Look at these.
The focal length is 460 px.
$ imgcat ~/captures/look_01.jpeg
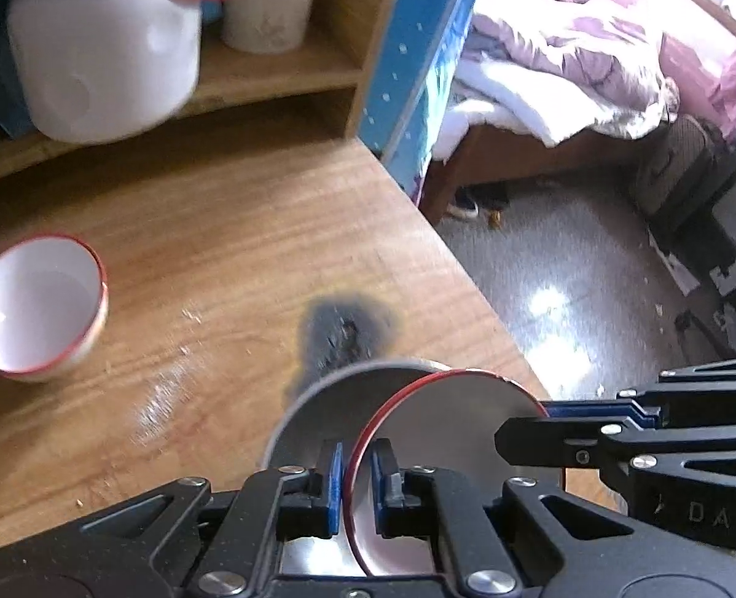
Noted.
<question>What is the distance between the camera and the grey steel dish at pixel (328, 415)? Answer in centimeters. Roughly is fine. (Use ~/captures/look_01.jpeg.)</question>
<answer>19 cm</answer>
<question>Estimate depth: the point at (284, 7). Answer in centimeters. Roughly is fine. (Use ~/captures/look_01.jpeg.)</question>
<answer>27 cm</answer>
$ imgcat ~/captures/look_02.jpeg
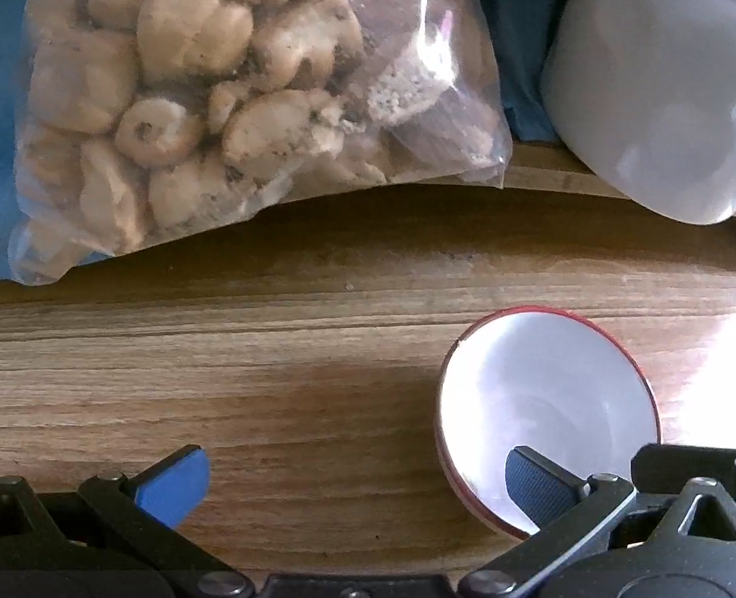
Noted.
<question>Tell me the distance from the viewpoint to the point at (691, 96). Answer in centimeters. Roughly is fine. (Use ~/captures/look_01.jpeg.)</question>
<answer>156 cm</answer>
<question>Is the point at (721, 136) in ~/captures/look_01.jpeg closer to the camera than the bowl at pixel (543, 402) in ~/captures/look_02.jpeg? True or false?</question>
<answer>false</answer>
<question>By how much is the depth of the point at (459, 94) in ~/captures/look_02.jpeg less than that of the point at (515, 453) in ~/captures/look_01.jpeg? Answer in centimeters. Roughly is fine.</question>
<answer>5 cm</answer>
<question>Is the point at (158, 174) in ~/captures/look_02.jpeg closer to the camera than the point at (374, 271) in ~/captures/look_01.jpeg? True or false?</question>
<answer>true</answer>
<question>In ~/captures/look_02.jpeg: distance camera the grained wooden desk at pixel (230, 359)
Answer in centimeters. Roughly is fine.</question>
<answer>19 cm</answer>
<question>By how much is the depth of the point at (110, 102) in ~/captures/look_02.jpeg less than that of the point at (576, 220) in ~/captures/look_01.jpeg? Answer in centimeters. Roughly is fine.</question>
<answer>153 cm</answer>
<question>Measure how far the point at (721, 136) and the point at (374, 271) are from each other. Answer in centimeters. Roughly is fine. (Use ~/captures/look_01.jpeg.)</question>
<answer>201 cm</answer>
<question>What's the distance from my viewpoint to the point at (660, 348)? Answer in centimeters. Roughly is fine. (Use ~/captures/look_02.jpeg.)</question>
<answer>20 cm</answer>
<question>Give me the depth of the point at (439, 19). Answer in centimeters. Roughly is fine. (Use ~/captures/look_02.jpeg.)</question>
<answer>10 cm</answer>
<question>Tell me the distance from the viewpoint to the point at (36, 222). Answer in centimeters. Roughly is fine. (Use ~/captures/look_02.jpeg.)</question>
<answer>11 cm</answer>
